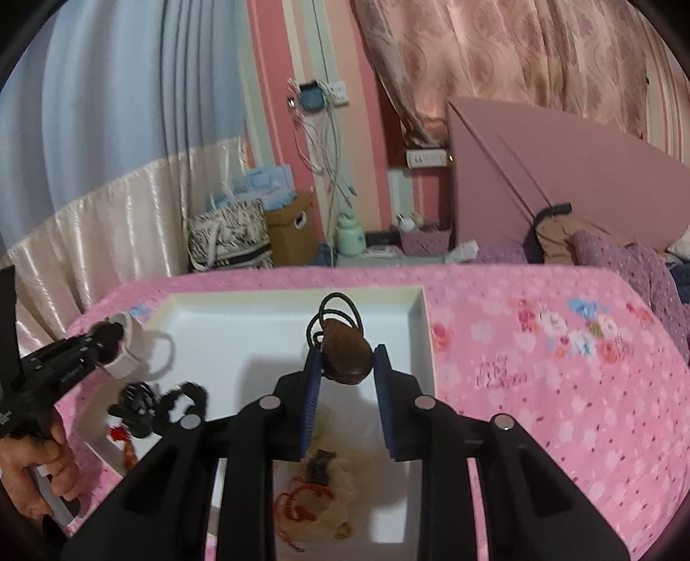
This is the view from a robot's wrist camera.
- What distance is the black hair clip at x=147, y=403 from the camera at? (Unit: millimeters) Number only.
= 177
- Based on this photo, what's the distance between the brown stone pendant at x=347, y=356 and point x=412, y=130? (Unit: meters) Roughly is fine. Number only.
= 0.92
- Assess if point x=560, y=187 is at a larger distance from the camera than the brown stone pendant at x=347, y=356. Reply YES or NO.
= YES
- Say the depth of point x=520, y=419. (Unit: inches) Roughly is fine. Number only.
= 6
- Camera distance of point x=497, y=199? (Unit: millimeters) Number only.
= 751
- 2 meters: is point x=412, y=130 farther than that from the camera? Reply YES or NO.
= NO
